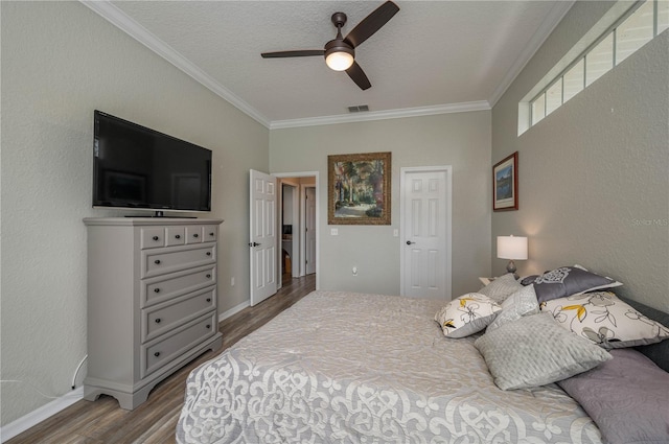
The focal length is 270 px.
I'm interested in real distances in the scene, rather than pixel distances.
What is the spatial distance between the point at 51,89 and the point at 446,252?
427cm

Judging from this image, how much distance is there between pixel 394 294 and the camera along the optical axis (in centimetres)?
400

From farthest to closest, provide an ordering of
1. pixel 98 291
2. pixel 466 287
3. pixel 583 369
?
pixel 466 287 > pixel 98 291 > pixel 583 369

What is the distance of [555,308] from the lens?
1357mm

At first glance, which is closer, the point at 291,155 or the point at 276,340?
the point at 276,340

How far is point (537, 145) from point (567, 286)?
4.88 ft

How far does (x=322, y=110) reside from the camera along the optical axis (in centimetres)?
393

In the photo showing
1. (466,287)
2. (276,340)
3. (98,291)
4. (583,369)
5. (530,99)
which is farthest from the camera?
(466,287)

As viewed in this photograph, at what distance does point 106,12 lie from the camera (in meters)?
2.00

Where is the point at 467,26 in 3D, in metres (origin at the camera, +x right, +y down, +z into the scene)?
(1.12, -1.64, 2.23)

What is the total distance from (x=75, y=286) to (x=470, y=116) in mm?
4616

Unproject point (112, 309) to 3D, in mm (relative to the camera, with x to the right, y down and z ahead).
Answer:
(-1516, 599, 1813)

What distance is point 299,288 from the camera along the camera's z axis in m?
4.88

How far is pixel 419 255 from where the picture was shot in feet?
13.1

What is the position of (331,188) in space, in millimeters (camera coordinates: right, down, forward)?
(-42, -536, 4258)

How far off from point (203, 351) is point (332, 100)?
3277mm

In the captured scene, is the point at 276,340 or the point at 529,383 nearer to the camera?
the point at 529,383

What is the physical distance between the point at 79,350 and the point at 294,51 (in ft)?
8.86

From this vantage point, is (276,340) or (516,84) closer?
(276,340)

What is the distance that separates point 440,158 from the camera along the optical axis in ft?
12.7

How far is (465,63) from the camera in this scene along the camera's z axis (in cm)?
275

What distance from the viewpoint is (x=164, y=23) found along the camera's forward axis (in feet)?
7.21

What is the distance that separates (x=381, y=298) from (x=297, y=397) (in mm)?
1315
